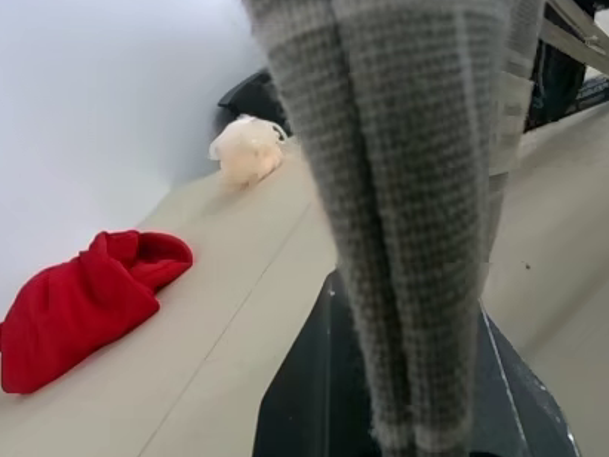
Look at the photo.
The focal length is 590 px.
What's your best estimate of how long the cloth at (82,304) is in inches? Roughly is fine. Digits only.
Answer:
7
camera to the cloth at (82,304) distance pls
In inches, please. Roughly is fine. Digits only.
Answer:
18
